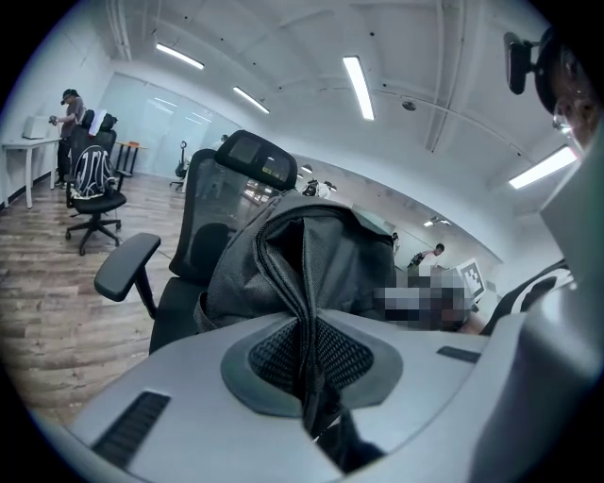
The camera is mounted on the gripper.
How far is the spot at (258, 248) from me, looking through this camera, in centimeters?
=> 10
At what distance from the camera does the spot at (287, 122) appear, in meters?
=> 3.65
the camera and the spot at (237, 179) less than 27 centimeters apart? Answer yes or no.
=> No
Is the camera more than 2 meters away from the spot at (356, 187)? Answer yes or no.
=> Yes
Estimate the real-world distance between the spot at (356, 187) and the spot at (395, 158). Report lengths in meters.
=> 1.87
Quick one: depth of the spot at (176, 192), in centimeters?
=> 261
